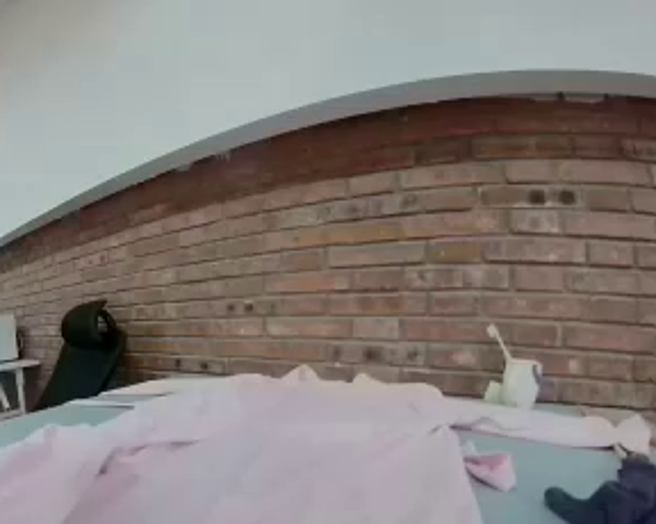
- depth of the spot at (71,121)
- 1.123m.
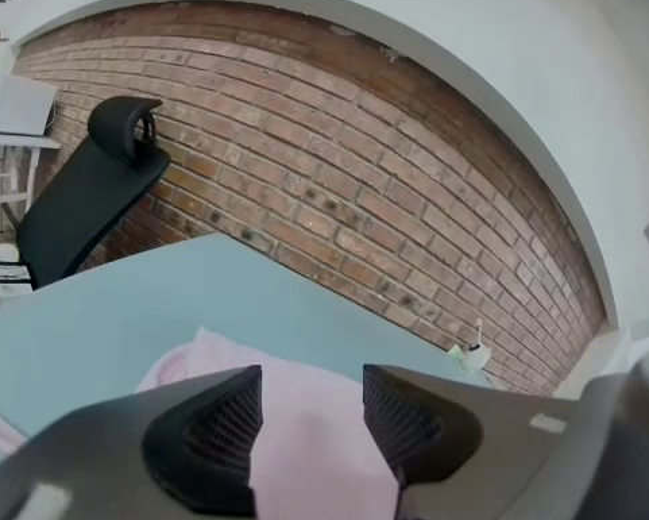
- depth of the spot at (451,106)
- 0.456m.
